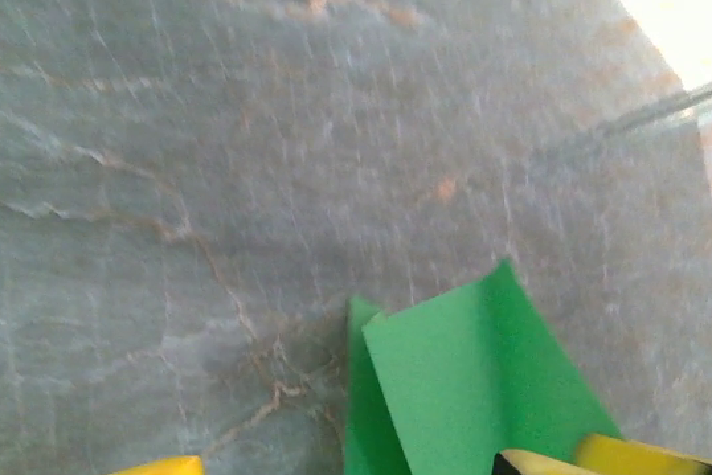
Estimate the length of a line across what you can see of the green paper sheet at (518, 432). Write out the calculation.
True span ≈ 9.8 cm
Edges: (347, 432), (618, 432)
Span in the image = 618 - 347 = 271 px
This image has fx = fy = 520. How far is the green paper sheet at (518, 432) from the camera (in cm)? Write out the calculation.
Depth = focal length · true span / span in the image = 520 · 9.8 / 271 = 18.8 cm
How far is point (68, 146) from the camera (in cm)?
15.8
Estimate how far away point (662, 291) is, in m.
0.484
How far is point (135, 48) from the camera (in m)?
0.179
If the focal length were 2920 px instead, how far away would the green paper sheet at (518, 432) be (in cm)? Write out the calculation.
Depth = focal length · true span / span in the image = 2920 · 9.8 / 271 = 105.6 cm
